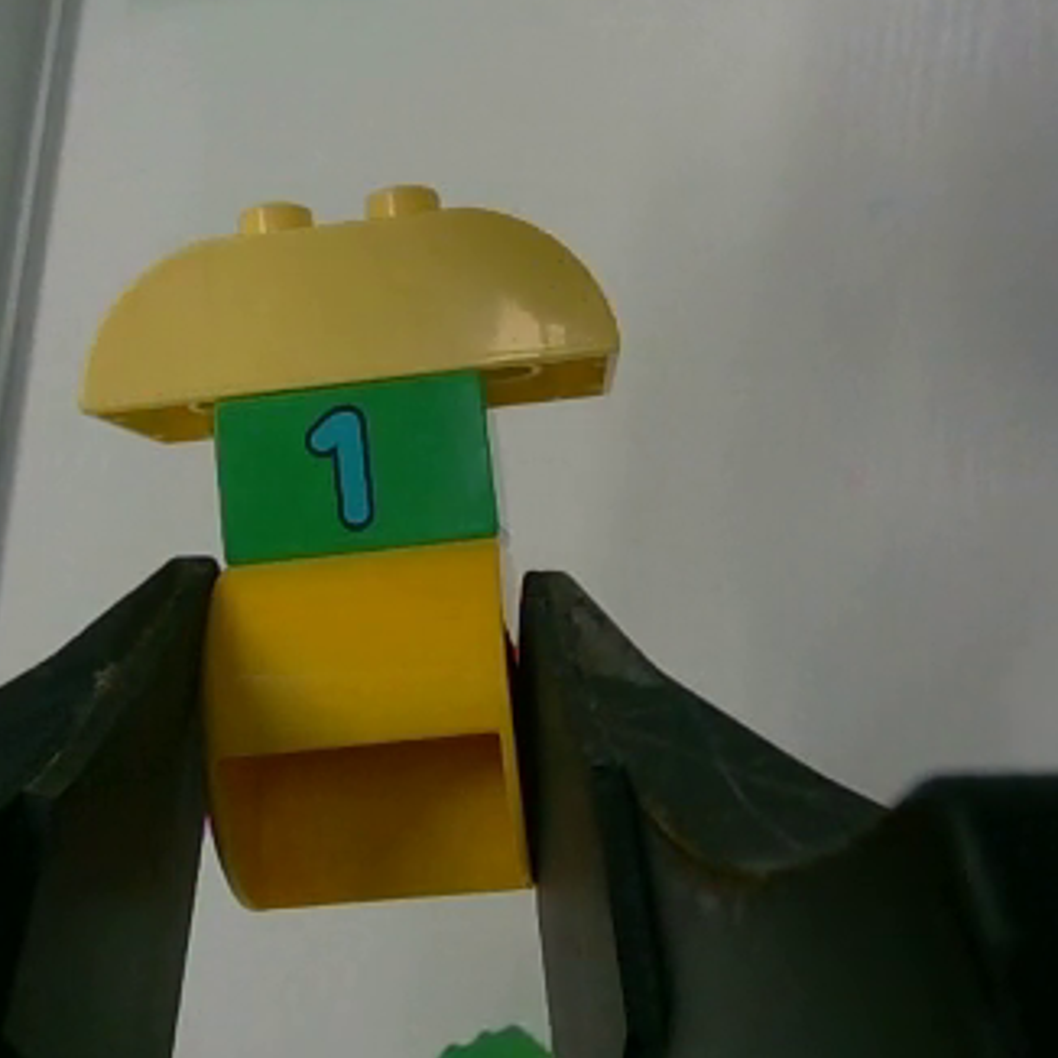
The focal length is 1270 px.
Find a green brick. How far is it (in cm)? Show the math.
Pixel: (378, 465)
Endpoints: (223, 483), (488, 453)
Size in the image = √((488 − 223)² + (483 − 453)²) = 267 px
True size ≈ 3.0 cm
Distance = focal length × true size ÷ size in the image = 1270 × 3.0 ÷ 267 = 14.3 cm
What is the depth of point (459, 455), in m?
0.141
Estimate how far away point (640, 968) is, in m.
0.069
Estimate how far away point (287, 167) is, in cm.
46.8
